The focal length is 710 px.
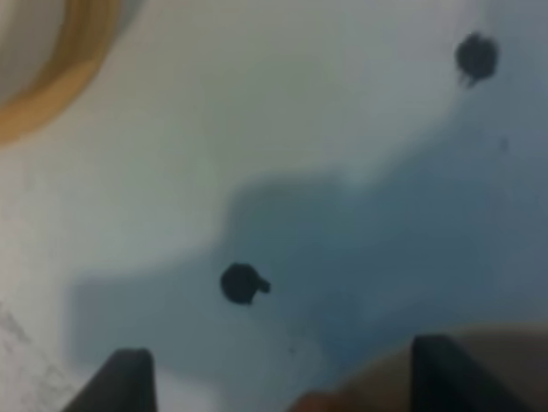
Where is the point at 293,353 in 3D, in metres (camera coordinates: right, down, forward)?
(0.004, 0.033, 0.160)

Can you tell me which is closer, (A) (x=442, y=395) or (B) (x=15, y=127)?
(A) (x=442, y=395)

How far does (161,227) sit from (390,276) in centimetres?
5.2

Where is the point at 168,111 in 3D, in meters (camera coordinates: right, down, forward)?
(-0.023, -0.020, 0.150)

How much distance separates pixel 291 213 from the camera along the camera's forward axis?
0.510 ft

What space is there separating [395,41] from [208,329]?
0.245 feet

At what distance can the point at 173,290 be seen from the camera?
0.156m

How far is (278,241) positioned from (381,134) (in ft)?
0.106

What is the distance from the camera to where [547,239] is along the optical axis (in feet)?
0.527

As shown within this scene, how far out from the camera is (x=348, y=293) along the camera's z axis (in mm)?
159

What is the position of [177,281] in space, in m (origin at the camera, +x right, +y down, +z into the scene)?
(-0.021, 0.017, 0.156)

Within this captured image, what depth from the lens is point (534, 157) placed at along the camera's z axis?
158 millimetres

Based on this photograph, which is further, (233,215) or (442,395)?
(233,215)

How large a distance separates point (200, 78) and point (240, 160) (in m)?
0.019

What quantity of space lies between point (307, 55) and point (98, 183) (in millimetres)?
52

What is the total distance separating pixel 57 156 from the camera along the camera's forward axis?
0.491 ft

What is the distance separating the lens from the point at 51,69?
0.142 m

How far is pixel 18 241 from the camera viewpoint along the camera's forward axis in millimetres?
152

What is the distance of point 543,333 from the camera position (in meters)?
0.164

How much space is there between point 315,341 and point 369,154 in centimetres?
4.3
